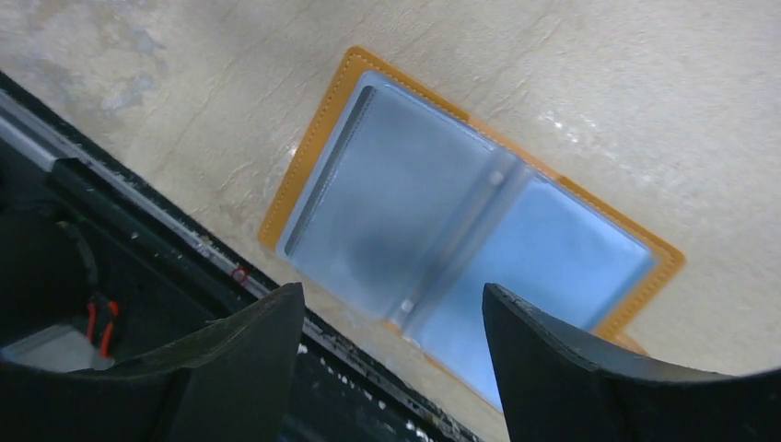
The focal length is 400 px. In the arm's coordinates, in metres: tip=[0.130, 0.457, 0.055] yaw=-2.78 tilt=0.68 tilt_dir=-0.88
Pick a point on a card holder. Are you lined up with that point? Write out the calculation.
Card holder: pixel (421, 212)
Where the gripper would land if lowered vertically: (411, 273)
Gap right in the image: about 0.004 m
Gap up in the image: about 0.028 m
Image right, in the arm's axes = (cos(yaw), sin(yaw)) = (cos(-2.78), sin(-2.78)) = (-0.935, -0.354)
Image up, in the arm's axes = (-sin(yaw), cos(yaw)) = (0.354, -0.935)
Move = gap right * image right + gap up * image up = 0.004 * (-0.935, -0.354) + 0.028 * (0.354, -0.935) = (0.006, -0.028) m
Goal = tip + move = (0.130, 0.457) + (0.006, -0.028) = (0.136, 0.429) m
Distance to move = sqrt(0.006^2 + (-0.028)^2) = 0.029 m
Lined up (within 0.02 m)? 0.029 >= 0.02, so no
